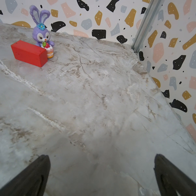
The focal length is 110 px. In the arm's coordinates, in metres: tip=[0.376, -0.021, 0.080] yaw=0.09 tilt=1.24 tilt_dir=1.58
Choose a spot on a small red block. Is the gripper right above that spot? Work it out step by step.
Small red block: at (28, 53)
Spot straight below the gripper: (91, 177)
Error right in the image ≈ -0.147 m
Error up in the image ≈ 0.184 m
Image right, in the arm's axes = (cos(yaw), sin(yaw)) = (cos(0.09), sin(0.09)) = (0.996, 0.090)
Image up, in the arm's axes = (-sin(yaw), cos(yaw)) = (-0.090, 0.996)
Move = error right · image right + error up · image up = -0.147 · (0.996, 0.090) + 0.184 · (-0.090, 0.996) = (-0.163, 0.170) m
Target = tip + move = (0.376, -0.021) + (-0.163, 0.170) = (0.213, 0.149) m
Distance to move = √((-0.163)² + 0.170²) = 0.236 m
Lined up (within 0.02 m)? 0.236 ≥ 0.02, so no
